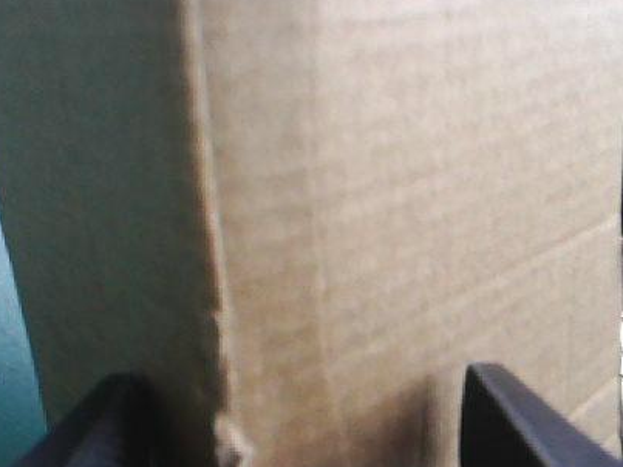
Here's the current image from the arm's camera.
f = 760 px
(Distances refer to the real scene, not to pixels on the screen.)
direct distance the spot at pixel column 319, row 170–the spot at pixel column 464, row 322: 4.8 cm
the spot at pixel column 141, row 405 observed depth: 11.3 cm
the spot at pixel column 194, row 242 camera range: 9.5 cm
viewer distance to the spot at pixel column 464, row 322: 13.6 cm
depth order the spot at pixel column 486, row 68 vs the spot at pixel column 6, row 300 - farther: the spot at pixel column 6, row 300
